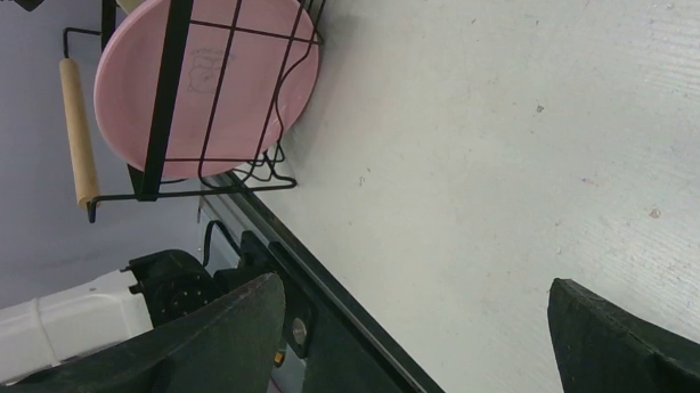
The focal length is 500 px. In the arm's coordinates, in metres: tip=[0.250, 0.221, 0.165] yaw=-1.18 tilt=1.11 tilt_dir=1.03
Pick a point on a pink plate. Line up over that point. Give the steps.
Pink plate: pixel (128, 72)
Going straight down, the gripper lands at: (656, 246)
Error right in the image: about -0.307 m
Error up in the image: about 0.114 m
Image right, in the arm's axes = (cos(yaw), sin(yaw)) = (cos(-1.18), sin(-1.18)) = (0.381, -0.925)
Image up, in the arm's axes = (-sin(yaw), cos(yaw)) = (0.925, 0.381)
Move = error right * image right + error up * image up = -0.307 * (0.381, -0.925) + 0.114 * (0.925, 0.381) = (-0.012, 0.327) m
Target = tip + move = (0.250, 0.221) + (-0.012, 0.327) = (0.238, 0.548) m
Distance to move = sqrt((-0.012)^2 + 0.327^2) = 0.327 m
Lined up before the move (within 0.02 m)? 0.327 >= 0.02, so no
